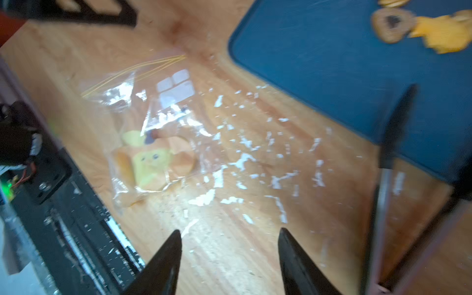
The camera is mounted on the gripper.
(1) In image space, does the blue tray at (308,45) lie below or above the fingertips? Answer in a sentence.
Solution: The blue tray at (308,45) appears above the fingertips in the picture.
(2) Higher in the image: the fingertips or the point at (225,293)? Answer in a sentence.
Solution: The fingertips are higher in the image.
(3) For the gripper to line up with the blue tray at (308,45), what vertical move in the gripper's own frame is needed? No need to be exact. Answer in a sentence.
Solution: In the gripper's frame, the blue tray sits relative to its pointing line, up or down, at 100 mm up.
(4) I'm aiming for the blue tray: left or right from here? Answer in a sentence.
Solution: Measured against the claw, the blue tray lies right.
